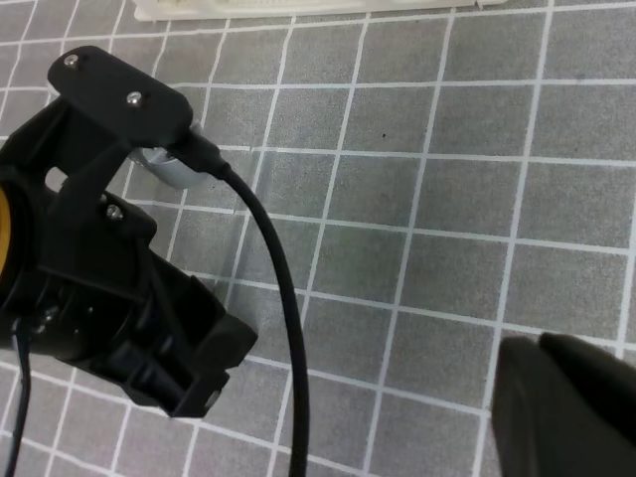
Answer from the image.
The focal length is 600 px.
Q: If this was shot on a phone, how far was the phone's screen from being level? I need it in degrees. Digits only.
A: 29
